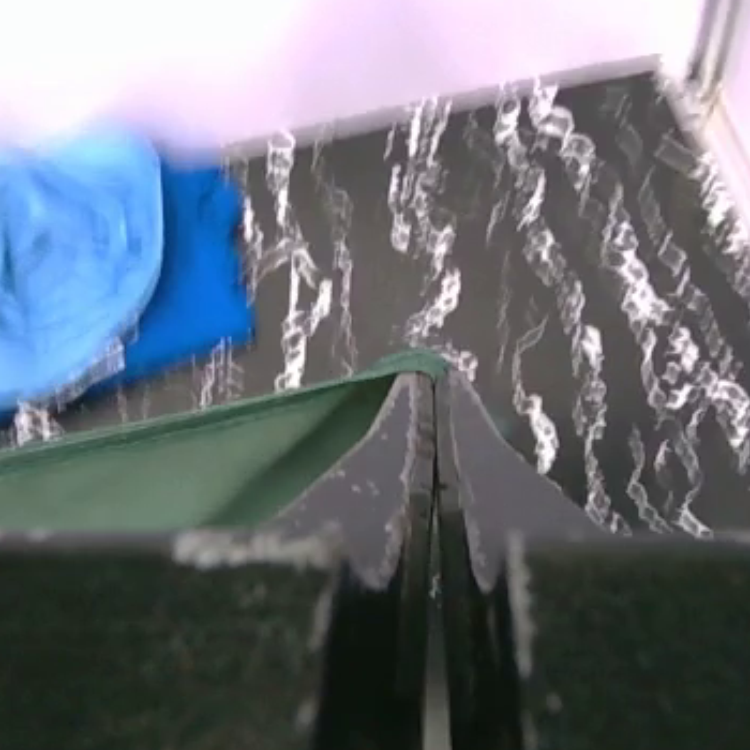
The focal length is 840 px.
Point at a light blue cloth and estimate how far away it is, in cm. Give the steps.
Position in the image: (22, 258)
Edges: (2, 152), (66, 386)
Size in the image = sqrt((66 - 2)^2 + (386 - 152)^2) = 243 px
Real size: about 20.2 cm
Distance = focal length * real size / size in the image = 840 * 20.2 / 243 = 69.8 cm
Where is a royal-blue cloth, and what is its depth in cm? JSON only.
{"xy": [200, 311], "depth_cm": 70.0}
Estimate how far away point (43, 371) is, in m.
0.680
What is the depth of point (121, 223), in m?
0.717
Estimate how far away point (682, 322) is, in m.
0.674
